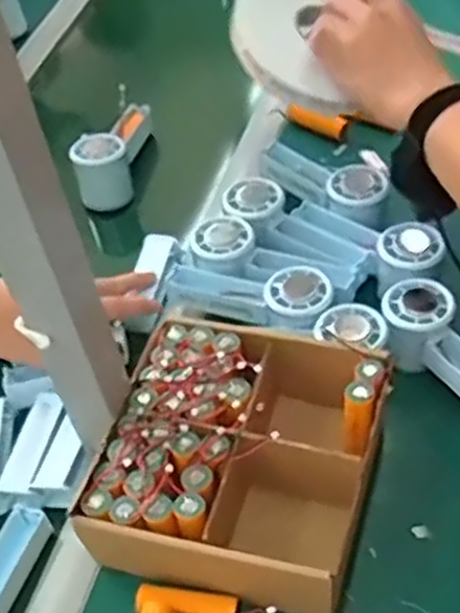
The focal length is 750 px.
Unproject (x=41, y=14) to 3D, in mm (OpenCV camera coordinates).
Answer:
(-275, -412, 1210)

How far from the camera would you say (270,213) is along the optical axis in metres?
0.732

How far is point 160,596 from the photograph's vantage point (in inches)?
19.18

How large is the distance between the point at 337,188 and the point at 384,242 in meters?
0.089

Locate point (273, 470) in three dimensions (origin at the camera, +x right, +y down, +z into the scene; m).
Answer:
(0.032, 0.122, 0.546)

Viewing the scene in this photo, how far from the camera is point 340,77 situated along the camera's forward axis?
0.649m

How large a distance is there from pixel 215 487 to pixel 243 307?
0.720 ft

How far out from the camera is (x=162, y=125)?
6.782 feet

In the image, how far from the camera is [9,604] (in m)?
0.512

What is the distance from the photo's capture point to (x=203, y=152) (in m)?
2.103

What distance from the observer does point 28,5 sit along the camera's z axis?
3.961 feet

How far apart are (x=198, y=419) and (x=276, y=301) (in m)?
0.146

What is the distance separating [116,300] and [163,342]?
0.105 metres

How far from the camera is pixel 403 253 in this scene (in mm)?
666

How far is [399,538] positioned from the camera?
53.3 cm

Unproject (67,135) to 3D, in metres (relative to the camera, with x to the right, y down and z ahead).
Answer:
(-0.254, -0.256, 1.258)
